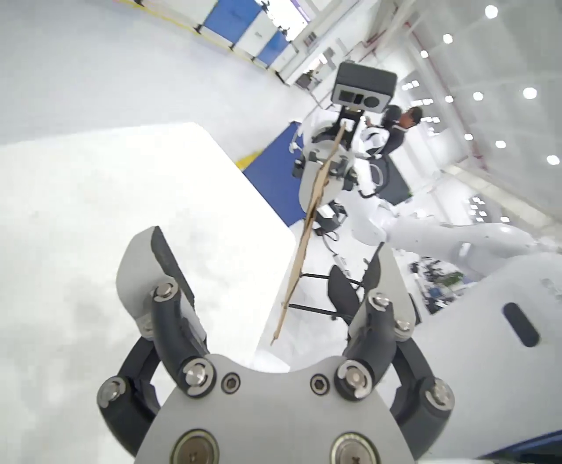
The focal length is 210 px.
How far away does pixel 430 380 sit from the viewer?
0.07 meters

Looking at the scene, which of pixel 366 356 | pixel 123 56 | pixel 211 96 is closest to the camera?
pixel 366 356

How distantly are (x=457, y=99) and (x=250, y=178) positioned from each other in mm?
7009

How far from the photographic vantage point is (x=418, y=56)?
5264 millimetres

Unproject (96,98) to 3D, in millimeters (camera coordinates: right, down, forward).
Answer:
(-1177, -923, 1298)

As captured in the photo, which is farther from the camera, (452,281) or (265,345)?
(452,281)

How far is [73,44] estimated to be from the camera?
1326 mm

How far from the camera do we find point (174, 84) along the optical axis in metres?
2.11

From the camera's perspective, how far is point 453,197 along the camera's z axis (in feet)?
18.73

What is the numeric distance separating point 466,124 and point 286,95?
511.6 cm

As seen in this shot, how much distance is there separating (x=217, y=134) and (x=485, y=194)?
22.637ft

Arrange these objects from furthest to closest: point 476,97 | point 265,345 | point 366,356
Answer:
point 476,97 → point 265,345 → point 366,356

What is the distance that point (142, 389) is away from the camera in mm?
70

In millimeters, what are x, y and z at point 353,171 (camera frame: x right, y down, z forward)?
(100, -83, 261)

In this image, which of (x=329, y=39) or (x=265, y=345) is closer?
(x=265, y=345)

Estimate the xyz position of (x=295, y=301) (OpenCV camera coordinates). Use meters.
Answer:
(0.189, 0.552, 1.828)

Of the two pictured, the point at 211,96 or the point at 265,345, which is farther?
the point at 211,96

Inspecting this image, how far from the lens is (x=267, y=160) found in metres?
1.66

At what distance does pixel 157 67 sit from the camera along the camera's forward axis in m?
2.01

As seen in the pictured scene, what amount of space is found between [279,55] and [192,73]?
4.30 m

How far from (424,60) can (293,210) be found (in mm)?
6928

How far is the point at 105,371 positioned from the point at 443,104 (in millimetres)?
8202

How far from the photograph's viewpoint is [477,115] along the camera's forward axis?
4.92m
